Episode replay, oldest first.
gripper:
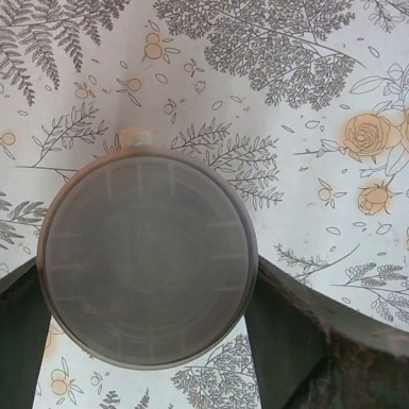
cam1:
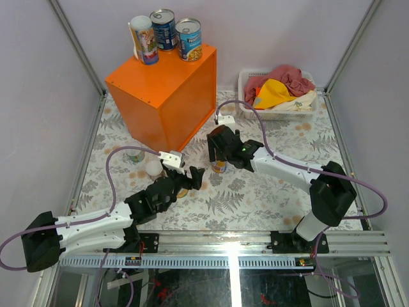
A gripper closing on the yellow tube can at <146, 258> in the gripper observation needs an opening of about 7 centimeters.
